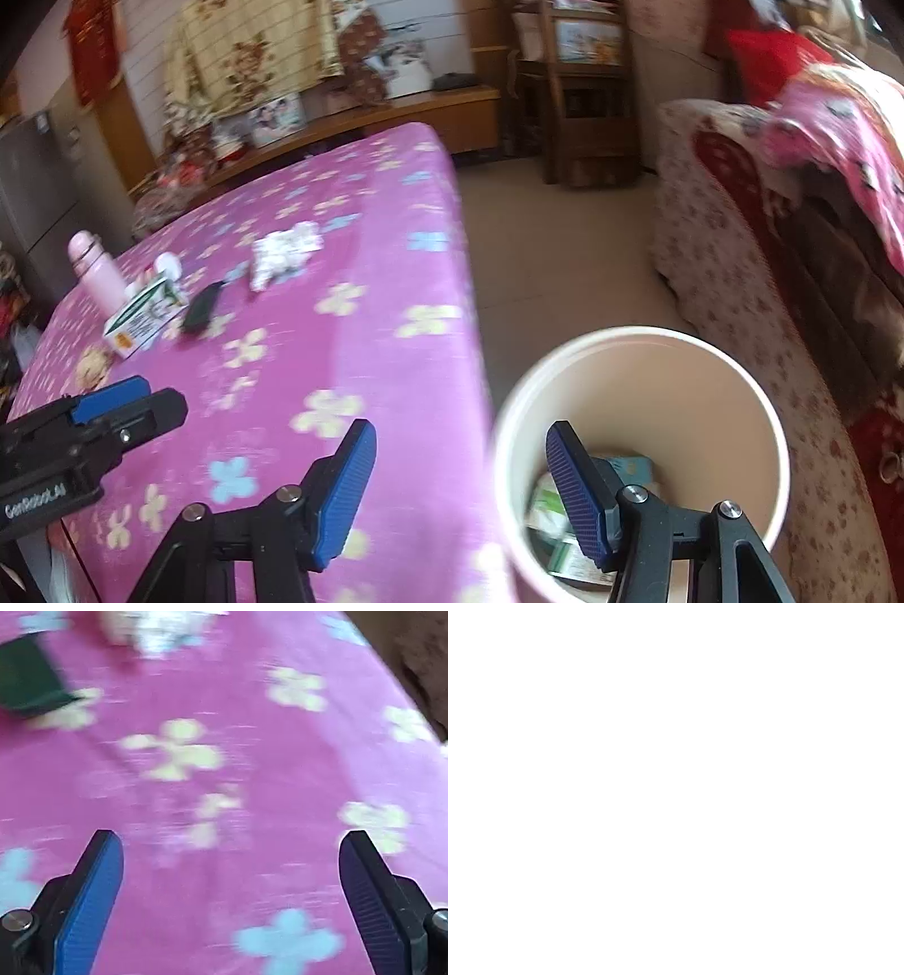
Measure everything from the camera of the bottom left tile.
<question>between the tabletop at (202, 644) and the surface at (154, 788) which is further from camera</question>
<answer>The tabletop at (202, 644) is more distant.</answer>
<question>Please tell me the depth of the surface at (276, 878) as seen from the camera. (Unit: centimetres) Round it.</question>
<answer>The camera is 19 centimetres from the surface at (276, 878).</answer>
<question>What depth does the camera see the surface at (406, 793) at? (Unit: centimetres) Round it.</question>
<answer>It's roughly 23 centimetres from the lens.</answer>
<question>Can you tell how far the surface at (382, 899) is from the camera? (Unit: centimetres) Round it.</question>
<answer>Close to 9 centimetres.</answer>
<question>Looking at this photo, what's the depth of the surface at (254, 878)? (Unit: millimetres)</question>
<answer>192 millimetres, roughly.</answer>
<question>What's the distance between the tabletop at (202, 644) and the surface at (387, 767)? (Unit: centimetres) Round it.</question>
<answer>Roughly 15 centimetres.</answer>
